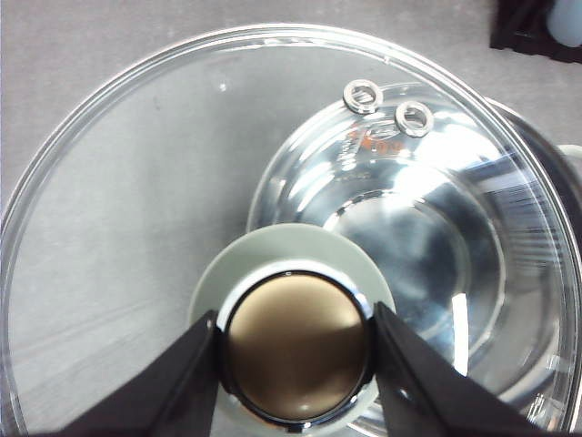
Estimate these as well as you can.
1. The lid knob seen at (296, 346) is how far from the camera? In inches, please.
3.5
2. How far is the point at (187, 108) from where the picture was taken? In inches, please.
17.5
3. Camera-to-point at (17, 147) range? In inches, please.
16.9
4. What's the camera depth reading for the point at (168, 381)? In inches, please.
2.8
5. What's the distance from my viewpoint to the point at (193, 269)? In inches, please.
16.0
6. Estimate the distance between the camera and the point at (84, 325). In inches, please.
15.4
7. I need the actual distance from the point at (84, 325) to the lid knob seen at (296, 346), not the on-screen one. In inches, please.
14.6
